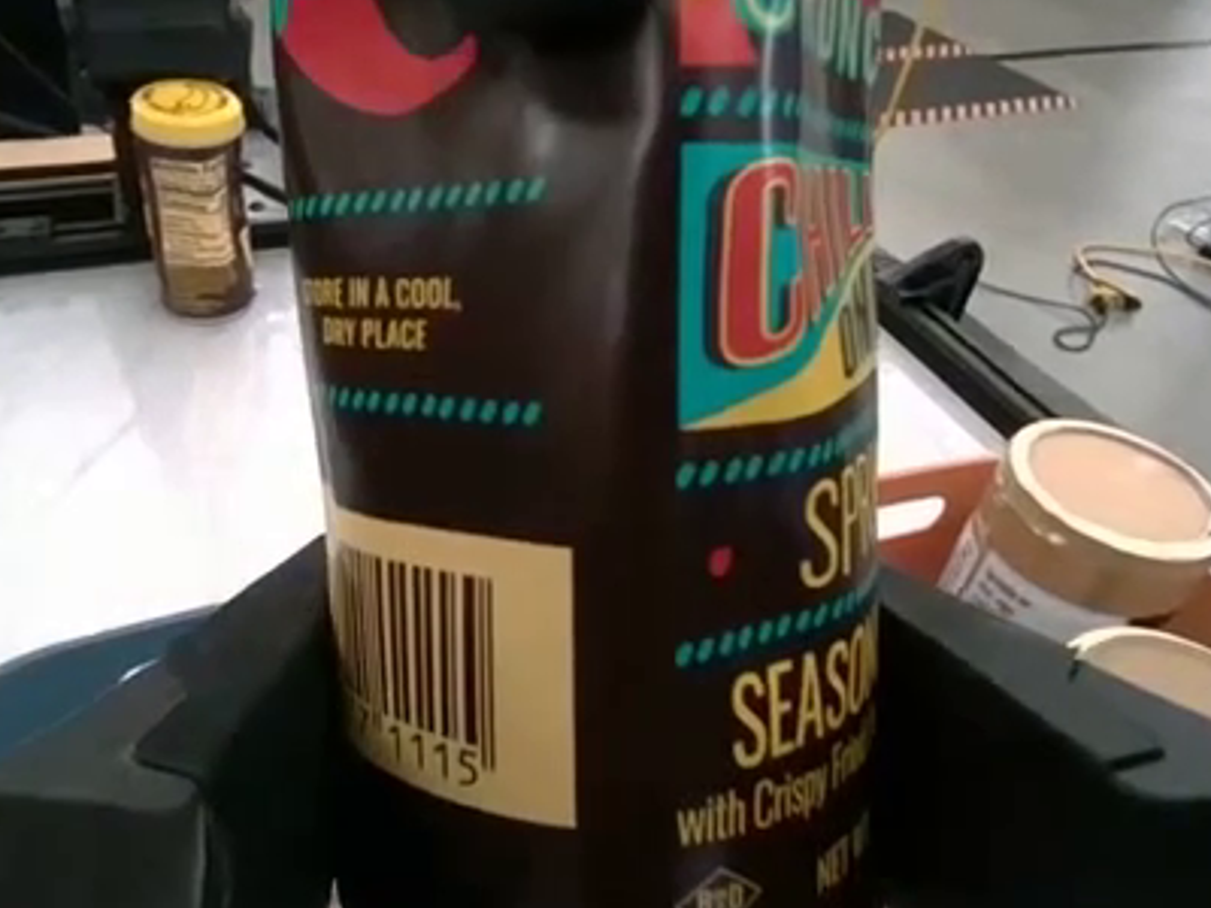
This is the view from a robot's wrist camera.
length the yellow-lidded jar located at 189,116 please
Tell me briefly. Answer: Looks like 11.5 cm.
What gripper opening do I need for the yellow-lidded jar located at 189,116? Tell me briefly. Answer: Probably around 4.6 cm.
What's the z-distance of the yellow-lidded jar located at 189,116 from the camera? Tell me briefly. Answer: 45.5 cm, roughly.
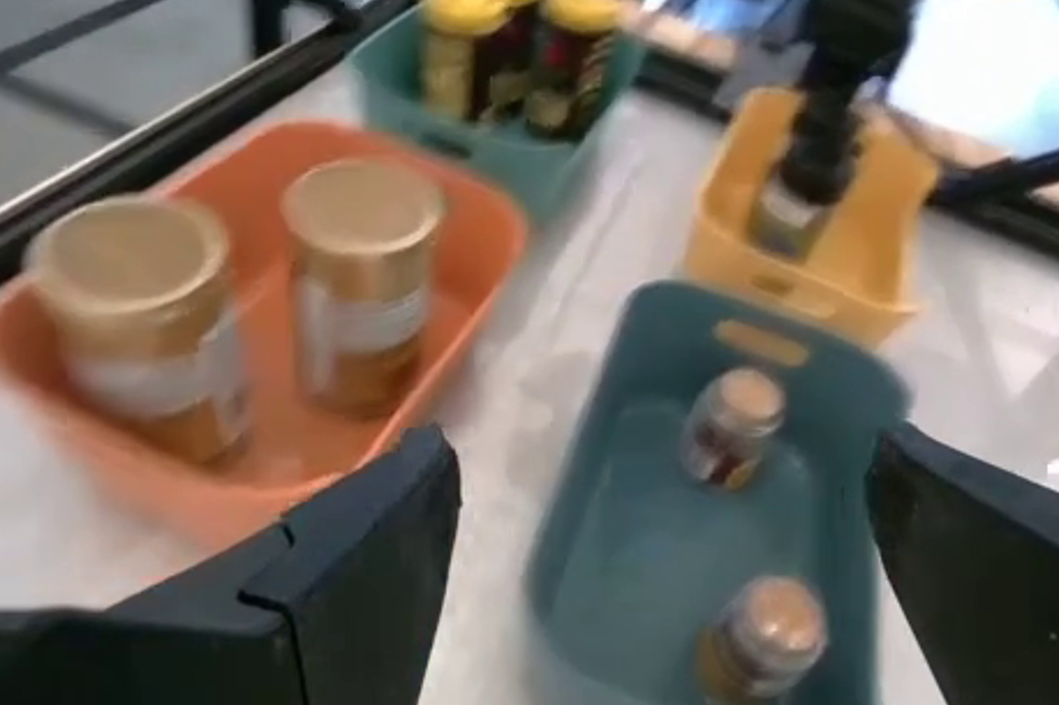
length the yellow-lidded spice jar located at 130,257 please
Tell me briefly. Answer: Looks like 9.0 cm.
What's the z-distance of the orange bin located at 218,500 from the camera? Tell me briefly. Answer: 24.5 cm, roughly.
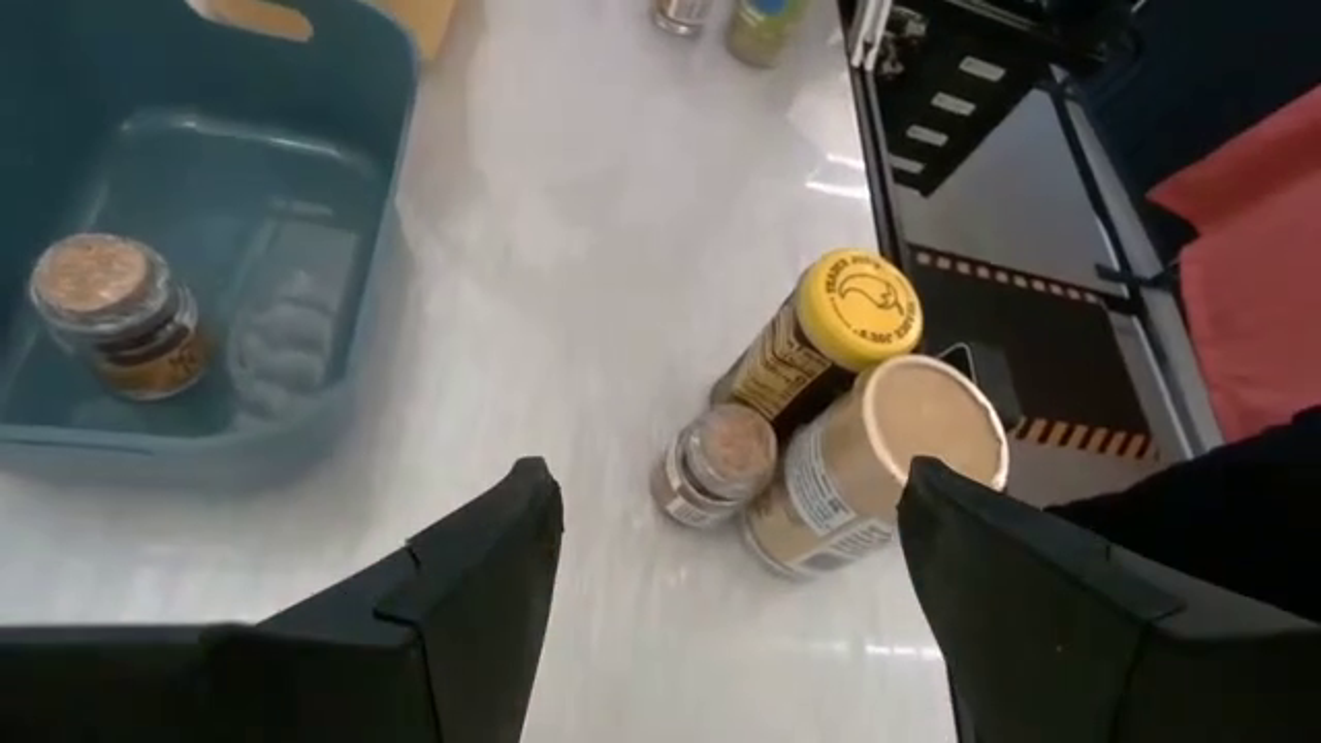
What's the z-distance of the blue bin from the camera? Tell me briefly. Answer: 30.7 cm, roughly.
